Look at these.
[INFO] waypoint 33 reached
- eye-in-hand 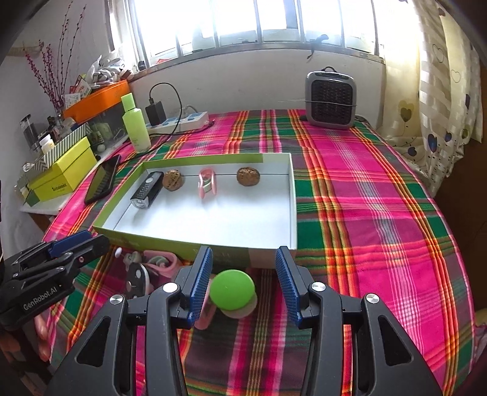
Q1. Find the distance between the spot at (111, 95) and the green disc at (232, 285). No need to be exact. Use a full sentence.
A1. The distance from the spot at (111, 95) to the green disc at (232, 285) is 0.67 metres.

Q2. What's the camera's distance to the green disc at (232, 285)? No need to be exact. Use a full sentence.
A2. From the look of it, the green disc at (232, 285) is 0.13 metres from the camera.

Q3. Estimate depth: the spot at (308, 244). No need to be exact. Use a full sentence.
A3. In camera coordinates, the spot at (308, 244) has a depth of 0.18 metres.

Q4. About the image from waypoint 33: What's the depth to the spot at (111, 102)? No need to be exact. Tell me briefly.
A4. The camera depth at the spot at (111, 102) is 0.44 metres.

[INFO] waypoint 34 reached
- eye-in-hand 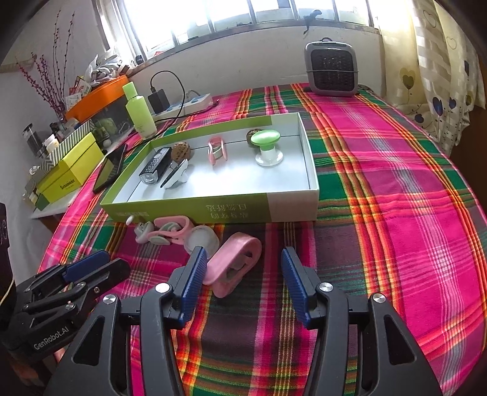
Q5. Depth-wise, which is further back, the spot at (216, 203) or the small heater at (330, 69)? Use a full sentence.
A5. Ranking the spot at (216, 203) and the small heater at (330, 69) by depth, the farther comes out as the small heater at (330, 69).

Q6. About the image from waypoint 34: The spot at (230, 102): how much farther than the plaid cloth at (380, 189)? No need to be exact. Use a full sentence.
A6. The front-to-back separation from the plaid cloth at (380, 189) back to the spot at (230, 102) is 0.28 metres.

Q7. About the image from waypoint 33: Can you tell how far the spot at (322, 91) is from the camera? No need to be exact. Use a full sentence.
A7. The z-distance from the camera to the spot at (322, 91) is 0.32 metres.

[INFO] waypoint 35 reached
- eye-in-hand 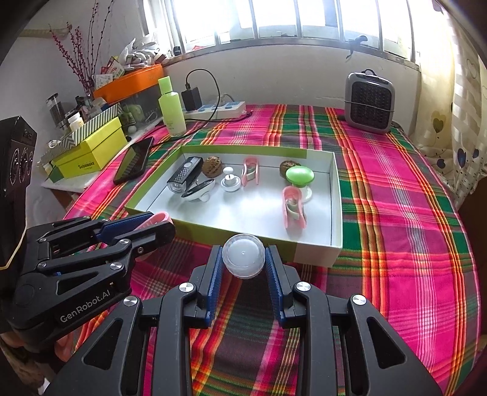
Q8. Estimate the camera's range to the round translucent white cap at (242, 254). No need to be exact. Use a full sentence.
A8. The camera is separated from the round translucent white cap at (242, 254) by 0.11 metres.

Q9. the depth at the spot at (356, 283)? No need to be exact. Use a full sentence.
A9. In camera coordinates, the spot at (356, 283) has a depth of 0.14 metres.

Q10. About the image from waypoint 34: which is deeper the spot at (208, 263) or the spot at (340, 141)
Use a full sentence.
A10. Of the two, the spot at (208, 263) and the spot at (340, 141), the farther is the spot at (340, 141).

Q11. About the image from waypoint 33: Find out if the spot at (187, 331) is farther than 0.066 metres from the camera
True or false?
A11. true

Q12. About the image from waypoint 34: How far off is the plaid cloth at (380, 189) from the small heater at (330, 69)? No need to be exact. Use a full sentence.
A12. distance from the small heater at (330, 69) to the plaid cloth at (380, 189) is roughly 0.31 metres

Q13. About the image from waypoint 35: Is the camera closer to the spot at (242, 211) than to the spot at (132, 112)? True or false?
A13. true

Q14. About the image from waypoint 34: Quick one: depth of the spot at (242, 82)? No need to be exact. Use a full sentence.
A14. From the lens, the spot at (242, 82) is about 0.54 metres away.

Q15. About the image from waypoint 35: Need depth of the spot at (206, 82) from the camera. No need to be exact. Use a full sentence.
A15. Measured from the camera, the spot at (206, 82) is 0.57 metres away.

